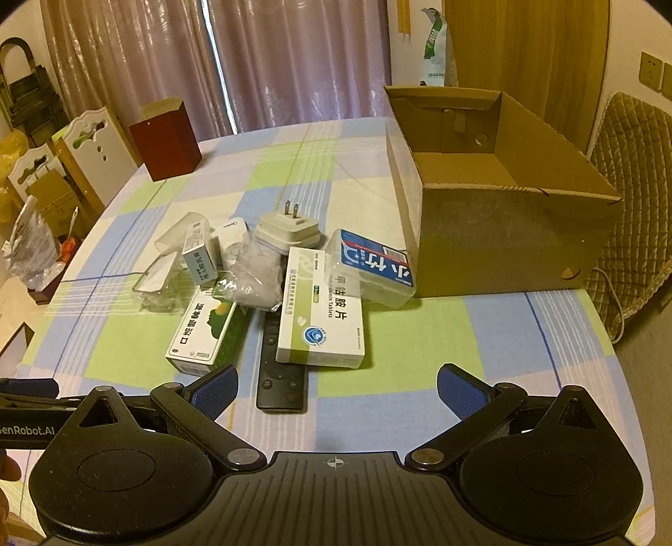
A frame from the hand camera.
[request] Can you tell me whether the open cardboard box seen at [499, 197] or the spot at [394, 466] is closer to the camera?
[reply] the spot at [394, 466]
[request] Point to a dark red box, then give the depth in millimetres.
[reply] [166, 140], 503 mm
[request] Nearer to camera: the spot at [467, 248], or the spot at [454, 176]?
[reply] the spot at [467, 248]
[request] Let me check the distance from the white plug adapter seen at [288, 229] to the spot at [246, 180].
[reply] 237 mm
